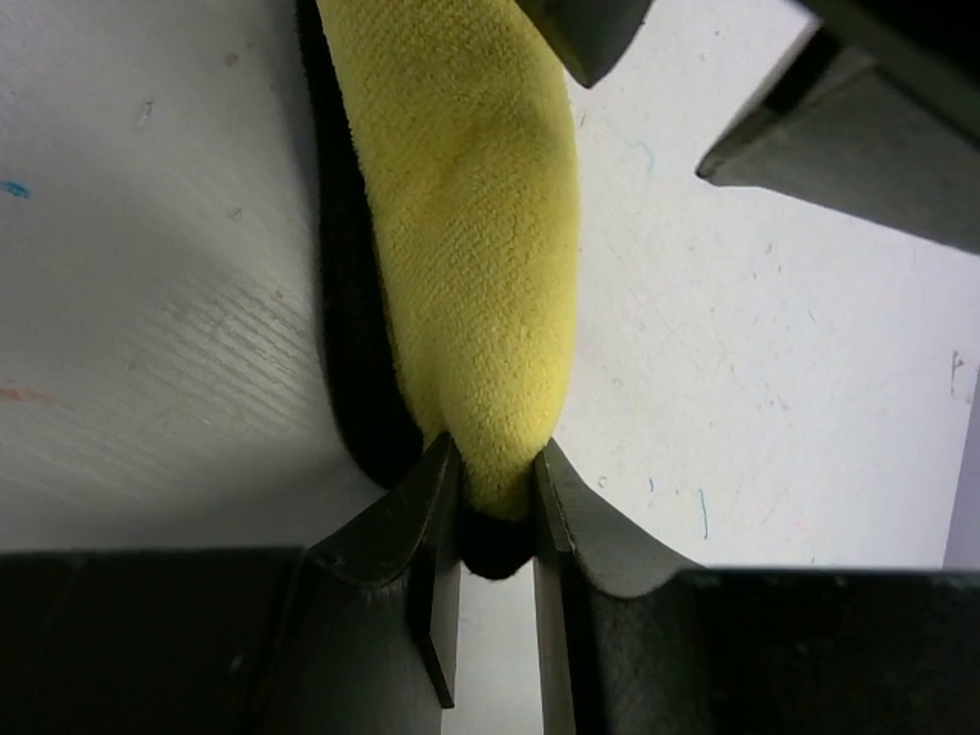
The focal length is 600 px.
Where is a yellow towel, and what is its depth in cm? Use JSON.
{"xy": [454, 91], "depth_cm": 12.0}
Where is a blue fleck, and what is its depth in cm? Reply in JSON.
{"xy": [11, 187], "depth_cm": 10.3}
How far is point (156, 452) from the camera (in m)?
0.120
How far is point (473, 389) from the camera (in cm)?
12.3
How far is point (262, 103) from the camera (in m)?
0.131
